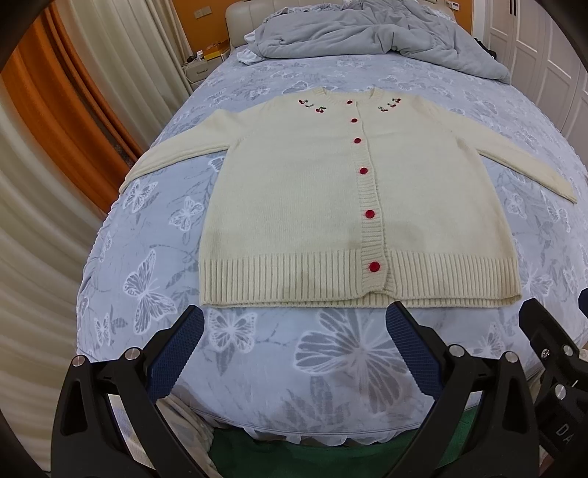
- depth at the point at (x=368, y=150) (m): 0.369
- cream cardigan (x, y): (x=294, y=191)
- distance from camera to the bed near (x=257, y=367) (m): 0.234
- sensor-to-point at (x=251, y=250) distance (m): 0.302
